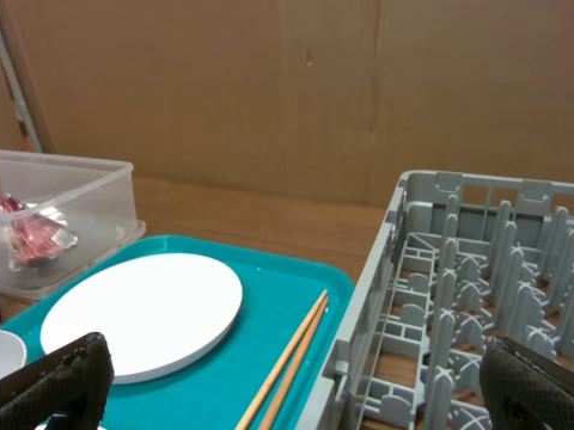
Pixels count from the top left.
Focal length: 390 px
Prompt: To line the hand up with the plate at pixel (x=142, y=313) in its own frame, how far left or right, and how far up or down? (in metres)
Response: 0.156 left / 0.186 down

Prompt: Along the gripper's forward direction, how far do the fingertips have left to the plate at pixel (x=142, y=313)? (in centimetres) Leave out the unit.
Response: 24.4

